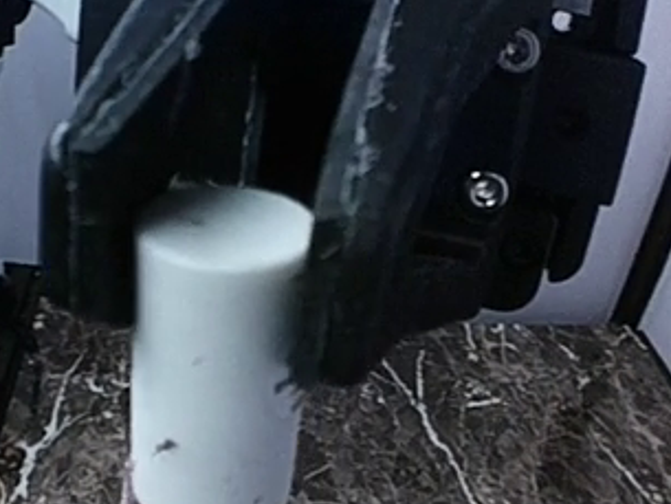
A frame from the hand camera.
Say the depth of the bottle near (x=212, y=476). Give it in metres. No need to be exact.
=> 0.07
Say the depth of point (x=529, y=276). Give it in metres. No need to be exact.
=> 0.14
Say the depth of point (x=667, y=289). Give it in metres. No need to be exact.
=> 0.89
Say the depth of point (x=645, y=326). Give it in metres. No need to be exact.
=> 0.93
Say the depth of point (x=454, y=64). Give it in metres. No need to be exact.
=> 0.07
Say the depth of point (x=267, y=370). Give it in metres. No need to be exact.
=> 0.06
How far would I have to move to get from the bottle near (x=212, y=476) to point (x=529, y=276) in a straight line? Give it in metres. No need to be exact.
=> 0.09
